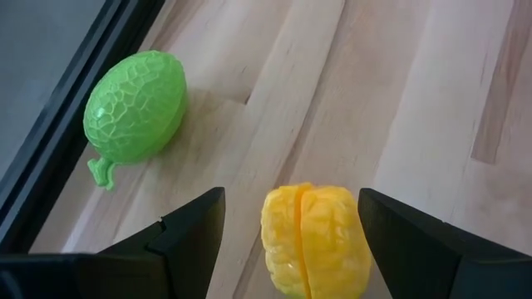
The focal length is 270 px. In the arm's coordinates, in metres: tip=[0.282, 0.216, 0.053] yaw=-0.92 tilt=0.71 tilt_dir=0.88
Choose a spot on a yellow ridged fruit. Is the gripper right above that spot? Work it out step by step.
Yellow ridged fruit: pixel (316, 241)
Where the gripper would land: (295, 201)
Gap right in the image ≈ 0.008 m
Gap up in the image ≈ -0.016 m
Image right, in the arm's axes = (cos(yaw), sin(yaw)) = (cos(-0.92), sin(-0.92)) = (0.606, -0.796)
Image up, in the arm's axes = (-sin(yaw), cos(yaw)) = (0.796, 0.606)
Move = gap right × image right + gap up × image up = 0.008 × (0.606, -0.796) + (-0.016) × (0.796, 0.606) = (-0.008, -0.016) m
Goal = tip + move = (0.282, 0.216) + (-0.008, -0.016) = (0.274, 0.200) m
Length of the move = √((-0.008)² + (-0.016)²) = 0.018 m
Lined up (within 0.02 m)? 0.018 < 0.02, so yes
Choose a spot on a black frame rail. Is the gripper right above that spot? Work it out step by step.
Black frame rail: pixel (75, 124)
Where the gripper would land: (295, 201)
Gap right in the image ≈ -0.143 m
Gap up in the image ≈ 0.056 m
Image right, in the arm's axes = (cos(yaw), sin(yaw)) = (cos(-0.92), sin(-0.92)) = (0.606, -0.796)
Image up, in the arm's axes = (-sin(yaw), cos(yaw)) = (0.796, 0.606)
Move = gap right × image right + gap up × image up = -0.143 × (0.606, -0.796) + 0.056 × (0.796, 0.606) = (-0.042, 0.148) m
Goal = tip + move = (0.282, 0.216) + (-0.042, 0.148) = (0.240, 0.364) m
Length of the move = √((-0.042)² + 0.148²) = 0.154 m
Lined up (within 0.02 m)? 0.154 ≥ 0.02, so no
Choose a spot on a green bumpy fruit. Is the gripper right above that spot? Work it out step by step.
Green bumpy fruit: pixel (133, 108)
Where the gripper would land: (295, 201)
Gap right in the image ≈ -0.079 m
Gap up in the image ≈ 0.048 m
Image right, in the arm's axes = (cos(yaw), sin(yaw)) = (cos(-0.92), sin(-0.92)) = (0.606, -0.796)
Image up, in the arm's axes = (-sin(yaw), cos(yaw)) = (0.796, 0.606)
Move = gap right × image right + gap up × image up = -0.079 × (0.606, -0.796) + 0.048 × (0.796, 0.606) = (-0.010, 0.092) m
Goal = tip + move = (0.282, 0.216) + (-0.010, 0.092) = (0.272, 0.308) m
Length of the move = √((-0.010)² + 0.092²) = 0.093 m
Lined up (within 0.02 m)? 0.093 ≥ 0.02, so no
